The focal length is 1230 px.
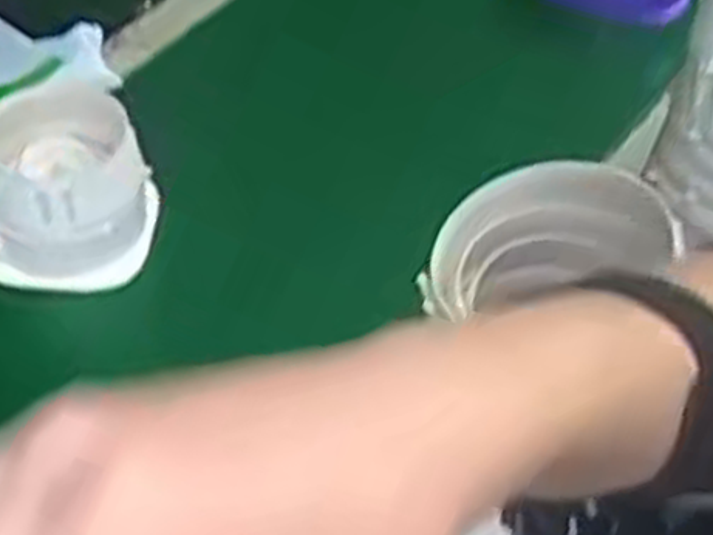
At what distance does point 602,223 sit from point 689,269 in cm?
29.4

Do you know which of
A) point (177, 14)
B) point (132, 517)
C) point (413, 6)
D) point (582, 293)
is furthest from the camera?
point (413, 6)

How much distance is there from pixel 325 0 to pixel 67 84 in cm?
41.6

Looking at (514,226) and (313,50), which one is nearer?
(514,226)

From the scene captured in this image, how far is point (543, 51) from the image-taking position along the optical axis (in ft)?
4.908

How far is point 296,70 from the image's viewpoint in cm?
136.9

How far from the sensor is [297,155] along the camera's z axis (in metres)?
1.474

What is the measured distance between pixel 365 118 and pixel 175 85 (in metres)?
0.279

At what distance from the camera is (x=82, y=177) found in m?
0.913

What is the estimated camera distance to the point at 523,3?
1.395m

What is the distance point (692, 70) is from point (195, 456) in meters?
0.604

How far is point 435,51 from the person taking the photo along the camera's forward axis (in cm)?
144.5

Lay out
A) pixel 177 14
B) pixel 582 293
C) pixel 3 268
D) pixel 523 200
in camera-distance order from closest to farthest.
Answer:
pixel 582 293 → pixel 523 200 → pixel 3 268 → pixel 177 14

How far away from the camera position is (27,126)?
92.9cm

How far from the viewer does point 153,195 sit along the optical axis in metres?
0.969

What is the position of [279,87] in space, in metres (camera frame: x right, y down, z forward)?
(-0.087, -0.200, 1.373)

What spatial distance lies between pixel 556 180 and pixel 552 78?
0.971 m

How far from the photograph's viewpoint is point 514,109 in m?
1.561

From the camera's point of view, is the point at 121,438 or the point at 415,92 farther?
the point at 415,92

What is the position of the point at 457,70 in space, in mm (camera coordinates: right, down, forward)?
(118, -233, 1487)

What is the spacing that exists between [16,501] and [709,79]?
62.0 cm

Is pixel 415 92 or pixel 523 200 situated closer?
pixel 523 200

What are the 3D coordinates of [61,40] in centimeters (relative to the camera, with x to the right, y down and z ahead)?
(-25.4, -19.5, 105.0)
